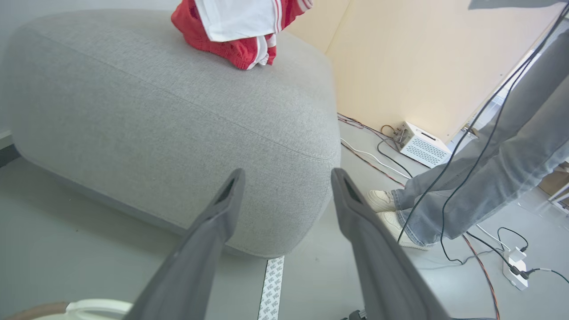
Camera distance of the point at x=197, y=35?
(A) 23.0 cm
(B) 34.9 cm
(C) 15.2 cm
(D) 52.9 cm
(B) 34.9 cm
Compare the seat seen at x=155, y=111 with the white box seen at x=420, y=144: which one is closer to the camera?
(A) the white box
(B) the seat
(B) the seat
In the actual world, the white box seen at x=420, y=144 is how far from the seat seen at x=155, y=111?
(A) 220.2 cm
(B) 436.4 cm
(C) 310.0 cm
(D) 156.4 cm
(D) 156.4 cm
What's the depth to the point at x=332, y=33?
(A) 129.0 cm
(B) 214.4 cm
(A) 129.0 cm
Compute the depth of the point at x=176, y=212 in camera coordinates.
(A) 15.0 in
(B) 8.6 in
(A) 15.0 in
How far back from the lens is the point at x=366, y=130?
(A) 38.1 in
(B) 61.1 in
(B) 61.1 in
